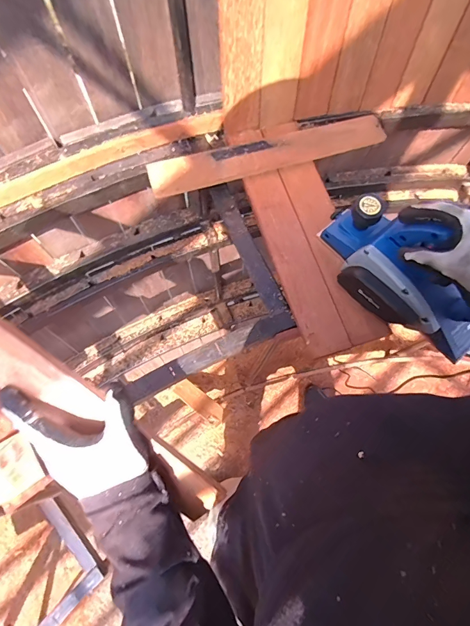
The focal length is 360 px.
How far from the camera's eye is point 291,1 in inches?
19.69

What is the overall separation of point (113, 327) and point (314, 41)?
824 mm

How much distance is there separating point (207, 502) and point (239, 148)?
0.545 metres

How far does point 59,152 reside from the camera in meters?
0.580

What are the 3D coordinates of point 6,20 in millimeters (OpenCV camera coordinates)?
(-292, -374, 458)

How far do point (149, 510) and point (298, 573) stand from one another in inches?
7.03

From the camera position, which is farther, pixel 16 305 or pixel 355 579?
pixel 16 305

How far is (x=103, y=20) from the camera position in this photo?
500 millimetres

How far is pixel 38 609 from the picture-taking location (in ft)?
3.696

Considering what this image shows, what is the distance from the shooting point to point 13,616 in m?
1.061

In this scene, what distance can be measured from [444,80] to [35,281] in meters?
0.903

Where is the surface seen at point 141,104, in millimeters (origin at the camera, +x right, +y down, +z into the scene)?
(-160, -357, 615)

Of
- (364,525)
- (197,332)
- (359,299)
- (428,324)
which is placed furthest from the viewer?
(197,332)

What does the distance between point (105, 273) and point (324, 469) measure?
2.276 ft

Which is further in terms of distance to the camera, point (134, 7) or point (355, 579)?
point (134, 7)

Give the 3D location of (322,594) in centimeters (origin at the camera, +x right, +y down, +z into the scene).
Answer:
(4.2, 13.5, 17.2)

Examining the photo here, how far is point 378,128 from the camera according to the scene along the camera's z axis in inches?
25.37

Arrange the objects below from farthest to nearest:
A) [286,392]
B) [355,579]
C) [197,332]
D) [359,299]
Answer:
[286,392]
[197,332]
[359,299]
[355,579]

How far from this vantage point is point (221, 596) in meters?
0.341

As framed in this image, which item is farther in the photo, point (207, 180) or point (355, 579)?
point (207, 180)

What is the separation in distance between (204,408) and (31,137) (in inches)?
33.88

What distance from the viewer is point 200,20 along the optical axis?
0.544m

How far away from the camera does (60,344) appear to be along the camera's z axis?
99.0cm
